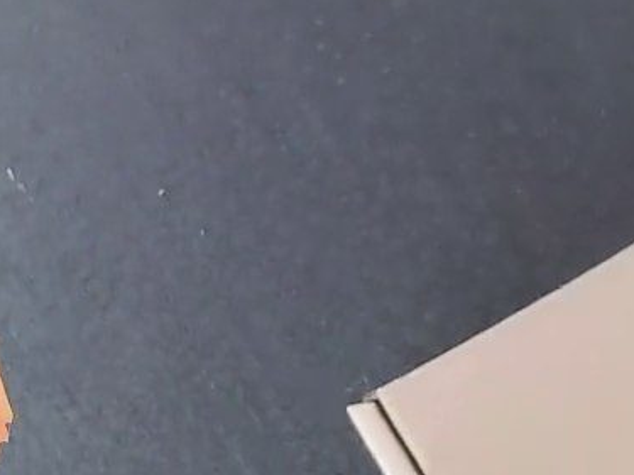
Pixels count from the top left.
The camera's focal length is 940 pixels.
which one is more distant the spot at (x=606, y=435) or point (x=484, y=169)
The farther one is point (x=484, y=169).
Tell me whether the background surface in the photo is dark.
Yes, the background surface is dark.
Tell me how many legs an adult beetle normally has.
An adult beetle normally has six legs.
distance camera point (x=413, y=281)
Roughly is fine.
I'd say 30 cm.
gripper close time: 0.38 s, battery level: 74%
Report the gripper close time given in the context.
0.38 s
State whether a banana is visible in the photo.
No, there is no banana in the photo.
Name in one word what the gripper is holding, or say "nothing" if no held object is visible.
Nothing
Estimate how far from the lens point (x=369, y=288) is. Roughly is fine.
It's roughly 31 cm from the lens.
What's the depth to point (x=607, y=29)? Roughly is fine.
Looks like 33 cm.
